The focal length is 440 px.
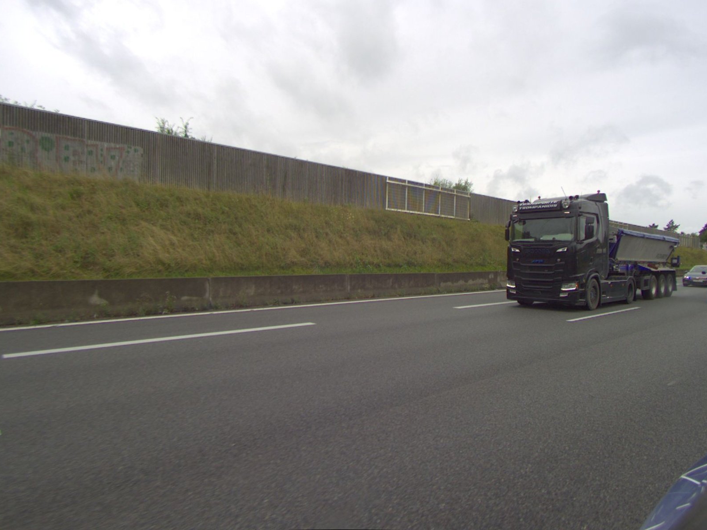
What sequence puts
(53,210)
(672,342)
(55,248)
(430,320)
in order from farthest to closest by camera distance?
(53,210)
(55,248)
(430,320)
(672,342)

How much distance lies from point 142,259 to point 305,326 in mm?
8238

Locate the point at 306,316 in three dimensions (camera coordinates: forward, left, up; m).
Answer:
(11.87, 1.27, -1.34)

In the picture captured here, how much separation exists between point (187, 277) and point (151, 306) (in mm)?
3728

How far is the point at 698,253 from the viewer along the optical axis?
80.5 meters

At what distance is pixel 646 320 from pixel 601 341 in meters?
4.24

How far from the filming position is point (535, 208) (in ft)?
48.6

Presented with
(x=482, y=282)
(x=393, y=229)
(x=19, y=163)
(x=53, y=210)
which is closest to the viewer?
(x=53, y=210)

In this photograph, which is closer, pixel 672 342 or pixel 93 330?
pixel 672 342

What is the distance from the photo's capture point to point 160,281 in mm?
12405

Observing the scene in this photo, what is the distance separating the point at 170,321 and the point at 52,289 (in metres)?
3.02

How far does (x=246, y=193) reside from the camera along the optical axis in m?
23.2

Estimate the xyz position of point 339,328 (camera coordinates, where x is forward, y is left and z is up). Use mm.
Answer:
(9781, 327, -1362)

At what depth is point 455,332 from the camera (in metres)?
9.36

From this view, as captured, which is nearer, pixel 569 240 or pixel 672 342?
pixel 672 342

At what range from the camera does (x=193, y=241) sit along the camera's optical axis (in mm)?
17145

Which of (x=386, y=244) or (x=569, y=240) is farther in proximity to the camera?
(x=386, y=244)

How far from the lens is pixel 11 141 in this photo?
17.2 metres

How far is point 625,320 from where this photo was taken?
38.0ft

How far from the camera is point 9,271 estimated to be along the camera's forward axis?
12319 millimetres

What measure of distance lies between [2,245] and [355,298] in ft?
38.5

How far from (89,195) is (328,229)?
36.9 feet

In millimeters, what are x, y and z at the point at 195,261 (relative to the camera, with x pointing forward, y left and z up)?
(16364, 5961, 119)
